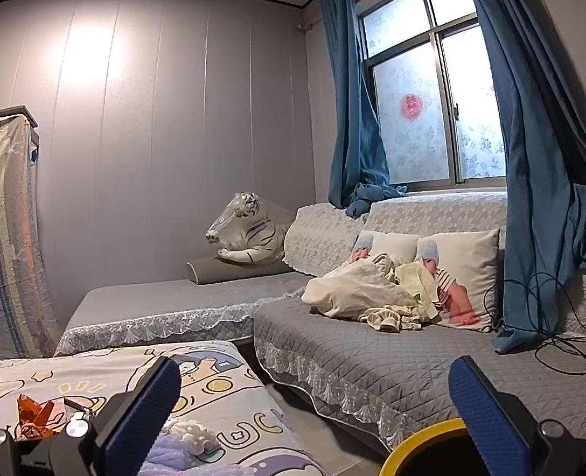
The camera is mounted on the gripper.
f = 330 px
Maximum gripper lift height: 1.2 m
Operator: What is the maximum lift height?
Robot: The maximum lift height is 1.2 m.
Operator: Tell me if the cream blanket at (370, 291) is farther away than point (476, 430). Format: JSON
Robot: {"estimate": true}
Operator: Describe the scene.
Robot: A room has quilted, lace-trimmed seating along two walls, with pillows and a crumpled cloth on one part. A large inflated-looking animal shape rests in the corner, and long drapes hang by a frosted window. In the foreground are a cartoon-patterned surface, a round black-and-yellow object and two dark gripper fingers.
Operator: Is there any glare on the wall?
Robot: Yes, a bright patch at upper left.
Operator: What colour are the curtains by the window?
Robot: The curtains by the window are blue.
Operator: Work out how far the grey quilted sofa at (424, 361) is from the camera's viewpoint. [feet] Format: JSON
Robot: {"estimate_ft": 2.6}
